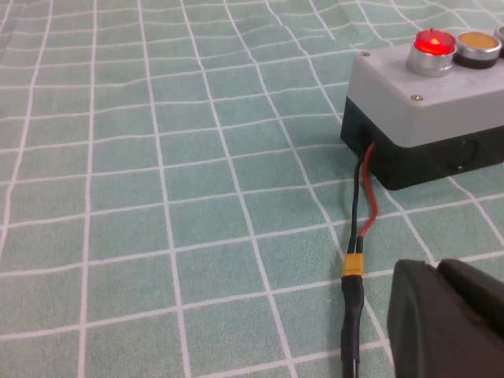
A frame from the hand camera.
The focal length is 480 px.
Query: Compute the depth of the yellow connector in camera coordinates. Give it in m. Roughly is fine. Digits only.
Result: 0.26
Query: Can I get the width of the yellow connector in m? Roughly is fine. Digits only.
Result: 0.01
